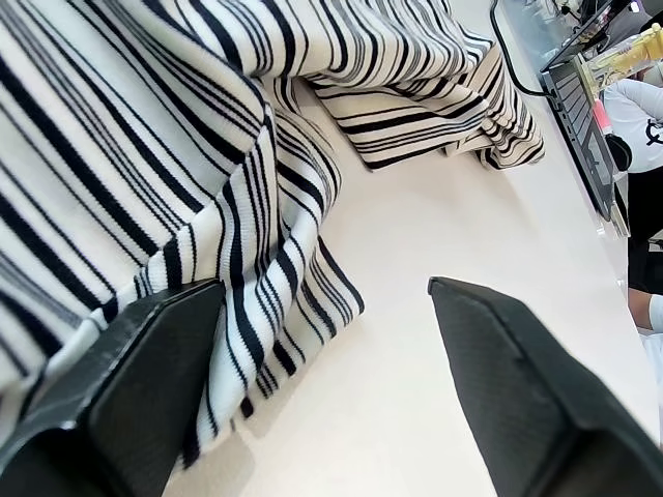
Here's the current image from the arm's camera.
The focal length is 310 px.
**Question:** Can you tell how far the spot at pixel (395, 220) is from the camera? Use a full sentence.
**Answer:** The spot at pixel (395, 220) is at a depth of 16.3 centimeters.

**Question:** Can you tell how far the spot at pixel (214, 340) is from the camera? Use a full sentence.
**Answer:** The spot at pixel (214, 340) is at a depth of 8.9 centimeters.

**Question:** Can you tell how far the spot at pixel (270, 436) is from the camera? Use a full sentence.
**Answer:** The spot at pixel (270, 436) is at a depth of 9.6 centimeters.

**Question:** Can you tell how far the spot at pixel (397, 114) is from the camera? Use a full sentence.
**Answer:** The spot at pixel (397, 114) is at a depth of 17.0 centimeters.

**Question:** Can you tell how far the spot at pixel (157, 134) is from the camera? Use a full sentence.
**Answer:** The spot at pixel (157, 134) is at a depth of 9.2 centimeters.

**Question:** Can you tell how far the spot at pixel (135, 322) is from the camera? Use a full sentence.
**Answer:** The spot at pixel (135, 322) is at a depth of 6.4 centimeters.

